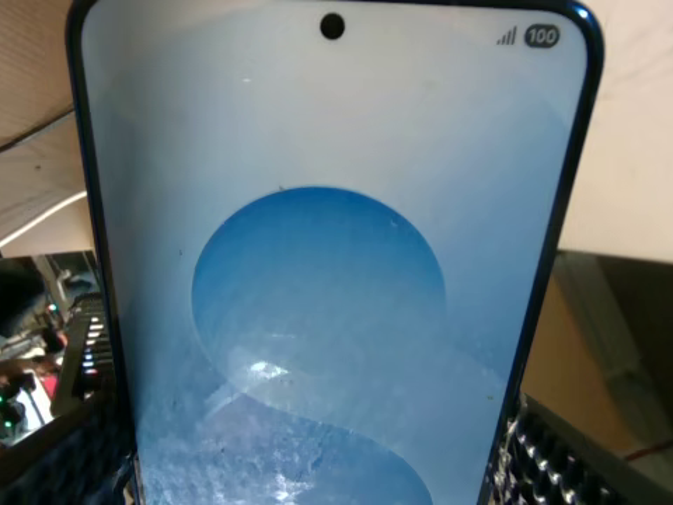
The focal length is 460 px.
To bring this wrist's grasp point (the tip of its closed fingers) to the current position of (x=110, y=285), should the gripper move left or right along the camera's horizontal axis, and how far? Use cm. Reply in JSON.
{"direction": "left", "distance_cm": 3.4}

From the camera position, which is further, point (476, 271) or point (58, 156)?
point (58, 156)

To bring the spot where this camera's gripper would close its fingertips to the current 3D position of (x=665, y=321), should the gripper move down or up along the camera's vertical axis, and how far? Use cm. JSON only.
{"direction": "down", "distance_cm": 8.9}

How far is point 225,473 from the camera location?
0.302 ft

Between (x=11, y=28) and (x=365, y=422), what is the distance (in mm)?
265

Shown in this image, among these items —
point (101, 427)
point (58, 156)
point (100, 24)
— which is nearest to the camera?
point (100, 24)

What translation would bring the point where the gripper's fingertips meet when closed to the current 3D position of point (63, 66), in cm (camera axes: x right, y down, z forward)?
(-16.6, -15.0, 18.1)

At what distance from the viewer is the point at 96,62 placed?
6.4 centimetres

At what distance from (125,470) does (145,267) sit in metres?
0.048

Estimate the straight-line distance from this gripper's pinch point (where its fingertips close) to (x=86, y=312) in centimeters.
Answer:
23.2

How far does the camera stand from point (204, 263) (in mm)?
76

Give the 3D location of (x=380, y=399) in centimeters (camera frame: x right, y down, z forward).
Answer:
(0.8, 2.7, 8.5)

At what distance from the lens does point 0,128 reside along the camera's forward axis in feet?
1.016

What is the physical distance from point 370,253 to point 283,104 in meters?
0.027

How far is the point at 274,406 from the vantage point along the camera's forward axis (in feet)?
0.282

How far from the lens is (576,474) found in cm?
7.0

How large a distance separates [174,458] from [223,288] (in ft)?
0.132

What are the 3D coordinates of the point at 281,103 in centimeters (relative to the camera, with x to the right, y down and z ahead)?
(-0.8, -2.2, 6.7)

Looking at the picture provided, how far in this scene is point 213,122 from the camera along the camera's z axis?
0.068 metres

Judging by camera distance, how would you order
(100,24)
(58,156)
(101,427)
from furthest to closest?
(58,156), (101,427), (100,24)

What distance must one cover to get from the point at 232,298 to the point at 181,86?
3.5cm

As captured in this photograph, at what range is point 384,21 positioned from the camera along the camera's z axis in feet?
0.208

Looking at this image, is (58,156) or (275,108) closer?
(275,108)

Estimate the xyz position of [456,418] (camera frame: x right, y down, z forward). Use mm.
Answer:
(22, 31, 86)

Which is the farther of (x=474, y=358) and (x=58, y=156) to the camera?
(x=58, y=156)

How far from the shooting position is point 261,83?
0.217ft

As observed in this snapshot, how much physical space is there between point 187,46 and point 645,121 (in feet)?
1.808
